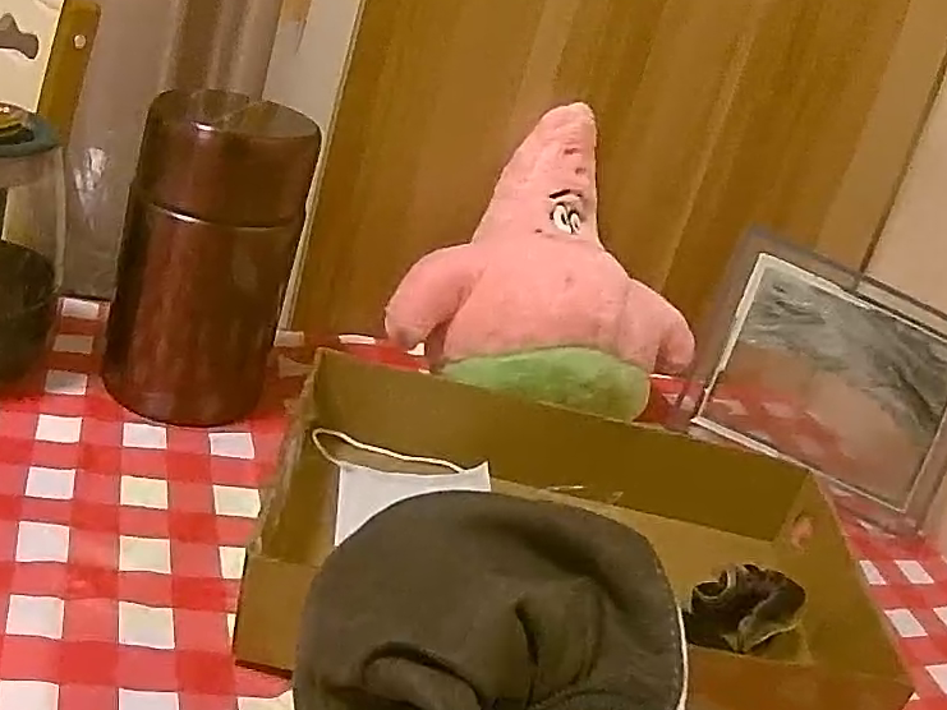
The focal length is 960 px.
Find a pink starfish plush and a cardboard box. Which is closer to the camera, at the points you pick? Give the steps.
Pink starfish plush: pixel (529, 308), depth ≈ 60.5 cm
Cardboard box: pixel (827, 688), depth ≈ 43.7 cm
Comparison: 43.7 < 60.5
Answer: cardboard box
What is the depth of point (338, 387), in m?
0.58
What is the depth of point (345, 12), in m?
0.66
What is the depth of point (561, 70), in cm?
66.1
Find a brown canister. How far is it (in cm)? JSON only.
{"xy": [224, 169], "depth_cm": 50.4}
